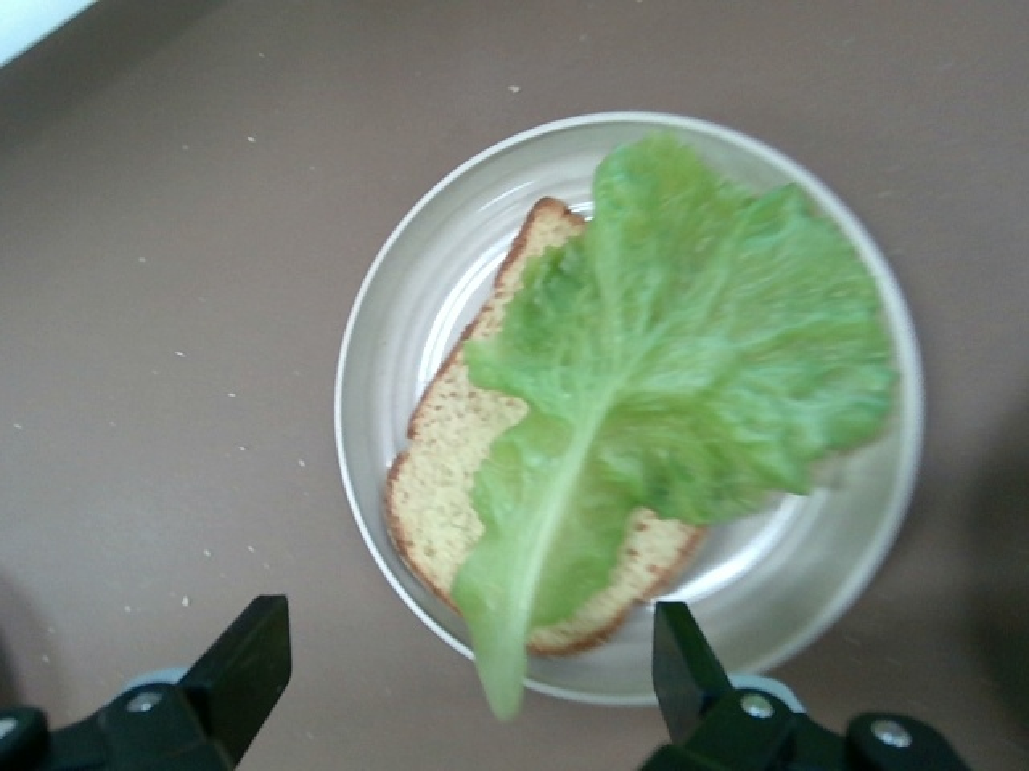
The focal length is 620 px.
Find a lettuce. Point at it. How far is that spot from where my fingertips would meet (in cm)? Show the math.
Where the fingertips would meet: pixel (477, 614), depth ≈ 16.4 cm
Lettuce: pixel (692, 352), depth ≈ 18.4 cm
Forward = object depth − fingertip depth = 18.4 − 16.4 = 2.0 cm
Right of the fingertips ≈ 6.2 cm
Down from the fingertips ≈ -7.0 cm
Distance = √(forward² + right² + down²) = √(2.0² + 6.2² + (-7.0)²) = 9.6 cm
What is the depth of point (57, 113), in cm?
36.8
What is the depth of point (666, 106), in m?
0.237
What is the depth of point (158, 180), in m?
0.333
